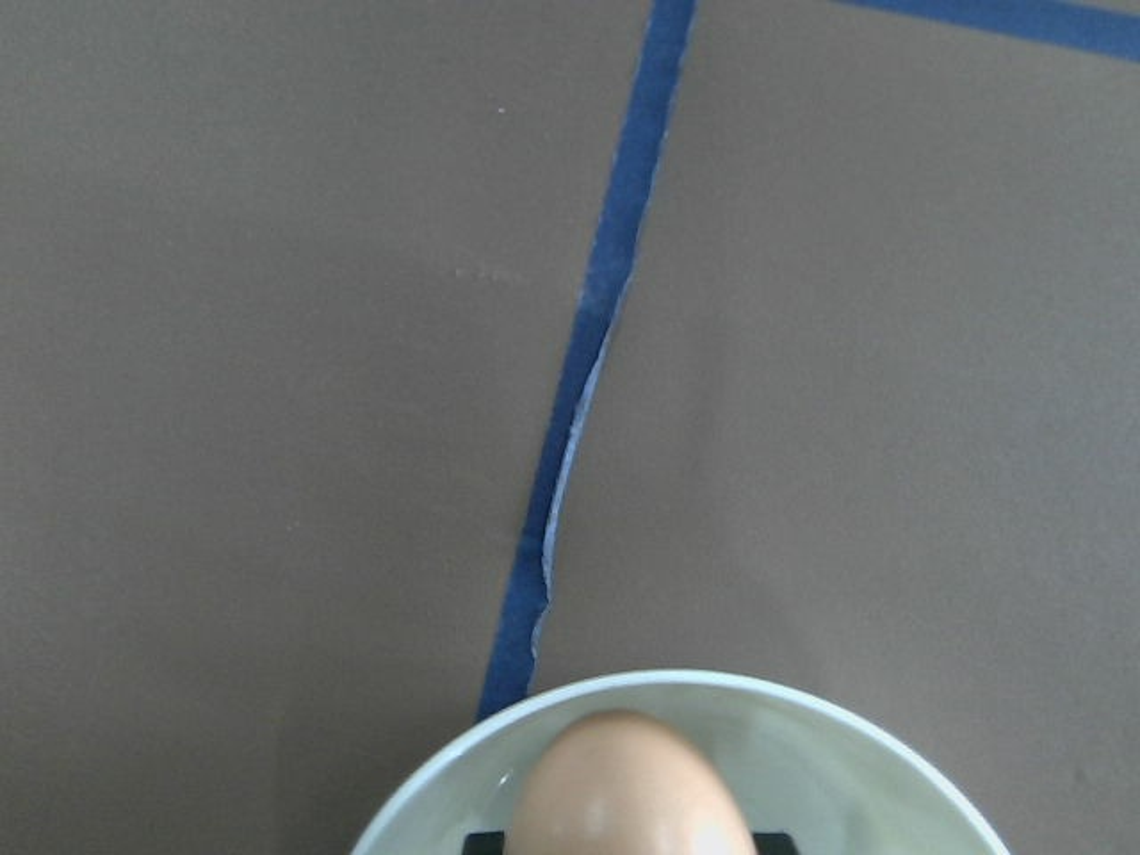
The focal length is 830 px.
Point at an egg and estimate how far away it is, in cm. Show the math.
Position in the image: (618, 784)
Edge pixels: (524, 782), (724, 782)
Size in the image = 724 - 524 = 200 px
Physical size ~ 3.6 cm
Distance from the camera = focal length * physical size / size in the image = 830 * 3.6 / 200 = 14.9 cm
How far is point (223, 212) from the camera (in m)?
0.192
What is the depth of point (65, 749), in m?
0.187
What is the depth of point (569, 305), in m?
0.185
